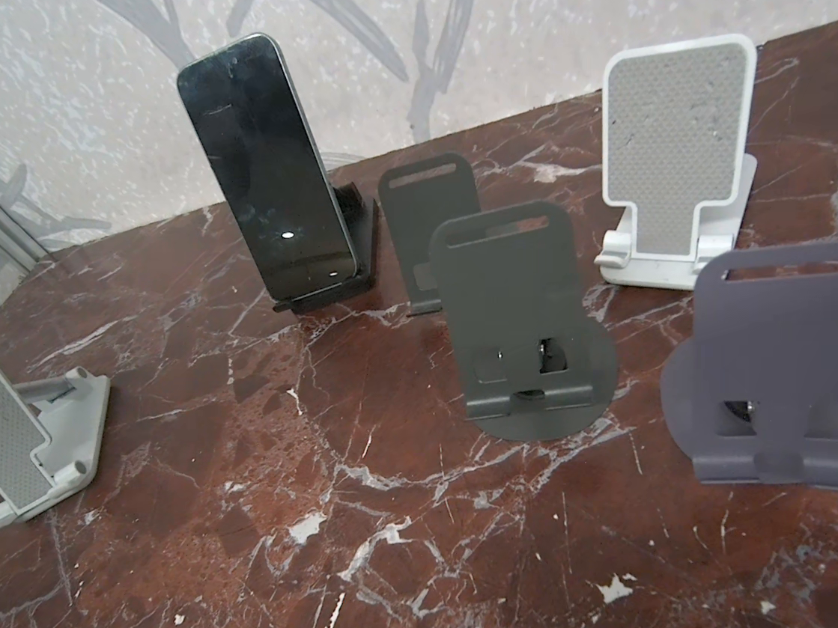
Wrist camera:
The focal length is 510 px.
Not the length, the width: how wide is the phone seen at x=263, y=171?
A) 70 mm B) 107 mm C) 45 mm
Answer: A
